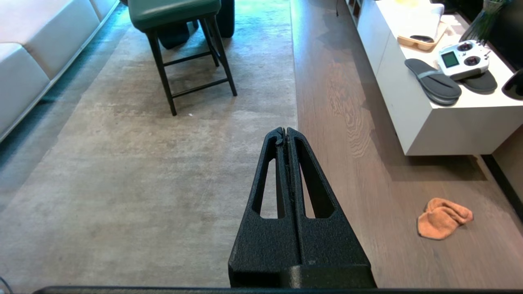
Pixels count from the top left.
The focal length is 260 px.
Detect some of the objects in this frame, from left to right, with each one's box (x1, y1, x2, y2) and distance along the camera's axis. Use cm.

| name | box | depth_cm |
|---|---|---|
| white sofa | [0, 0, 118, 141] | 160.1 |
| white cabinet | [355, 0, 523, 156] | 102.0 |
| beige tray | [397, 22, 449, 51] | 122.8 |
| gray slipper | [405, 58, 462, 106] | 96.8 |
| orange cloth | [417, 198, 473, 240] | 108.4 |
| white remote controller | [438, 40, 490, 80] | 101.7 |
| glass vase | [460, 0, 505, 45] | 109.8 |
| gray slipper | [460, 70, 498, 94] | 99.2 |

